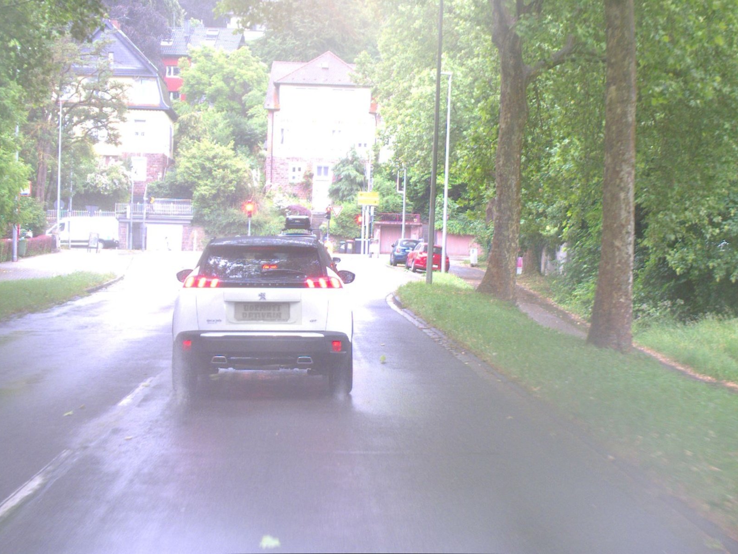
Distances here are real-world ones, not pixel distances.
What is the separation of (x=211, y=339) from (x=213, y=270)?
628 mm

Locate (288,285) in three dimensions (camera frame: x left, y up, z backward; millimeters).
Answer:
(742, -75, -14554)

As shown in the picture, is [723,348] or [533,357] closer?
[533,357]

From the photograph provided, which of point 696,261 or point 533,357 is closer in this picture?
point 533,357

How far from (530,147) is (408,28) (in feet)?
128

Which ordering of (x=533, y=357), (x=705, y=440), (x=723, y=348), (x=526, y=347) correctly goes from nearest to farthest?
(x=705, y=440) < (x=533, y=357) < (x=526, y=347) < (x=723, y=348)

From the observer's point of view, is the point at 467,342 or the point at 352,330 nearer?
the point at 352,330

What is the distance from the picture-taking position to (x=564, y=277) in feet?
216

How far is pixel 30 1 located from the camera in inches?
1458

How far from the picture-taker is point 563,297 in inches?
2500

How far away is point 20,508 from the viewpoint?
879 centimetres

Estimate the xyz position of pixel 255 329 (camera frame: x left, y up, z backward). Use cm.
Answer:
(104, -48, -1449)

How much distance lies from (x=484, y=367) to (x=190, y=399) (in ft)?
18.1

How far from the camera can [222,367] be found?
47.8 ft

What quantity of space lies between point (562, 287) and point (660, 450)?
56893 millimetres

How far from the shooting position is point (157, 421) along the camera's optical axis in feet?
47.1

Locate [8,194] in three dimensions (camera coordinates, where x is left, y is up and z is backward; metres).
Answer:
(11.58, 2.64, -50.56)

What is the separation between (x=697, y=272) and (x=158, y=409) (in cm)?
3444

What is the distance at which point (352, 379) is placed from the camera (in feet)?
47.9

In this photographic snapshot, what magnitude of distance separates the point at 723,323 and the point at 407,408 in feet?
106

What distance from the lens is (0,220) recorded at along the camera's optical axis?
53.4 m

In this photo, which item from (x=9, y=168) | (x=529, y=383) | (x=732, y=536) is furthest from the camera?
(x=9, y=168)

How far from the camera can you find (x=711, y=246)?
1852 inches
